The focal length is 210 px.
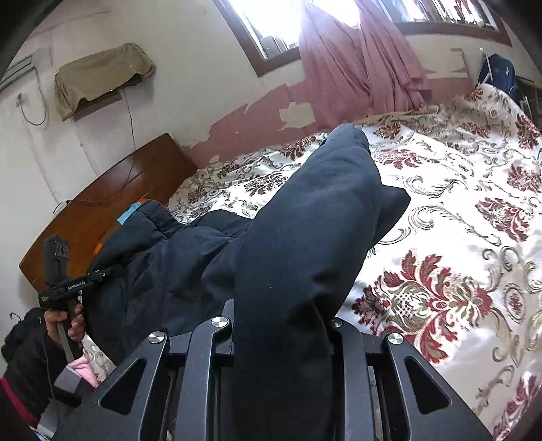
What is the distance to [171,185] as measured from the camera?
1.37 m

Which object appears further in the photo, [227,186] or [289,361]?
[227,186]

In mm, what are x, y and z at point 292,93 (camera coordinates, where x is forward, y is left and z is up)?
(1014, -114, 786)

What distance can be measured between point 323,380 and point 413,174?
425mm

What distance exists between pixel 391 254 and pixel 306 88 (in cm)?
109.2

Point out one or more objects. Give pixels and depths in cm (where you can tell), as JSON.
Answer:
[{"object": "sleeve", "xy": [322, 210], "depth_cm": 9.8}, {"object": "jacket", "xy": [162, 271]}, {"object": "bed cover", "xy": [457, 237]}]

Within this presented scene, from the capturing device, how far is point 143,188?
46.37 inches

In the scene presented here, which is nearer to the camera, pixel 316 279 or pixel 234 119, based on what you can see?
pixel 316 279

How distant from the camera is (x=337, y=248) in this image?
3.55 inches

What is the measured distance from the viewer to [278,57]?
0.88 metres

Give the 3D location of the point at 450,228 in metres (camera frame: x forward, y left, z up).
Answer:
(0.228, -0.265, 0.003)

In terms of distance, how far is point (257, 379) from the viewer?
0.06 meters

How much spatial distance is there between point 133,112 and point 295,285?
1.78 meters

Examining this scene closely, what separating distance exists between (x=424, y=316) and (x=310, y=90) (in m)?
1.16

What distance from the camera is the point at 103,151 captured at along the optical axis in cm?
98.5

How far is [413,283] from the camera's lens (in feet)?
0.70

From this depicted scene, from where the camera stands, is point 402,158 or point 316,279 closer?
point 316,279

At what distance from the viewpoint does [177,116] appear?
1.34 m
